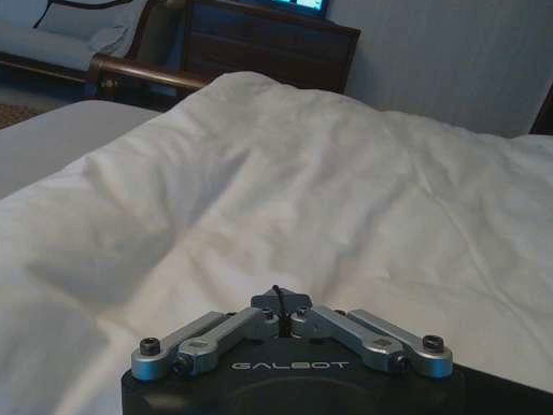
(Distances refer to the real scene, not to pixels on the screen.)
Going straight from the spot at (281, 100) to the spot at (17, 46) covers 7.7ft.
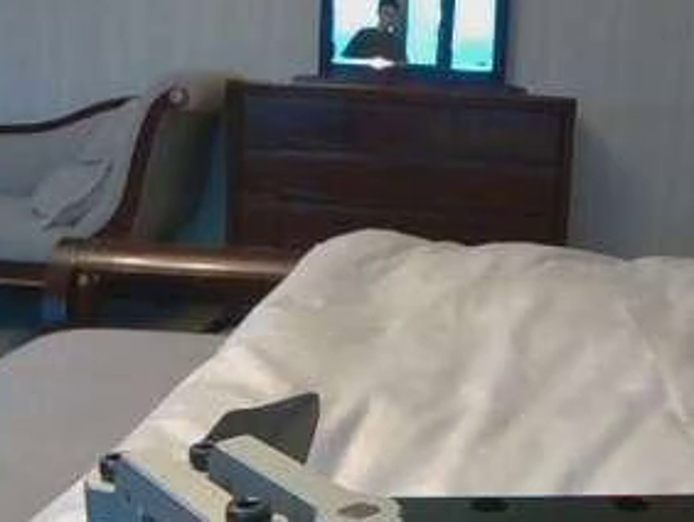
Going straight from the spot at (55, 284) to the spot at (362, 343) covers 3.1ft.
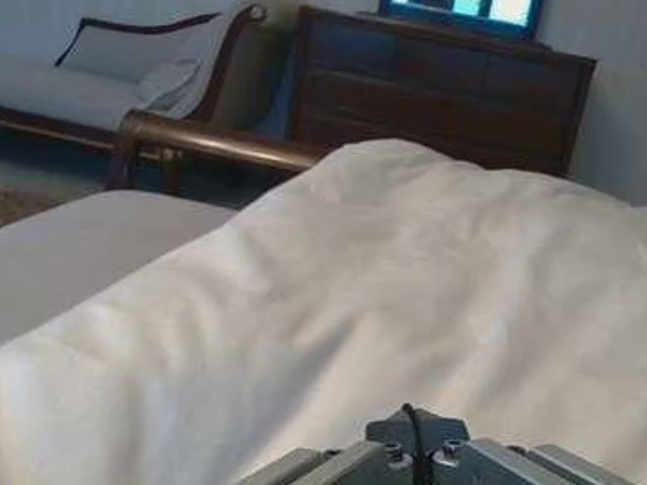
Going straight from the spot at (589, 195) to the spot at (522, 22) covers 6.8ft.
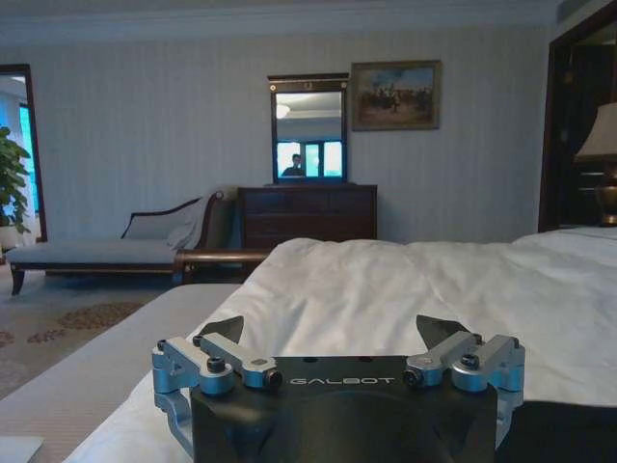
Going straight from the spot at (440, 114) to the spot at (23, 120) covers 14.7ft.
